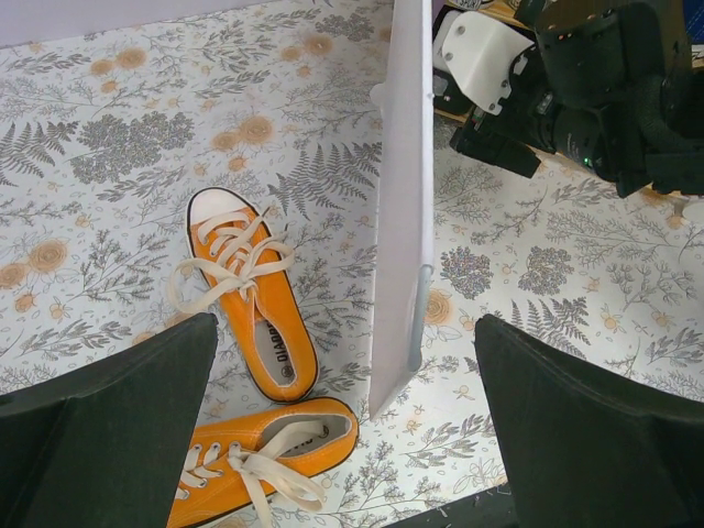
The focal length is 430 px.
[request] Estimate the camera's range to the orange shoe near <243, 261>.
[reply] 41.6 cm
[request] Exercise: find the lateral displacement from the fingertips to the orange shoe near <243, 261>.
[reply] Left: 10.4 cm
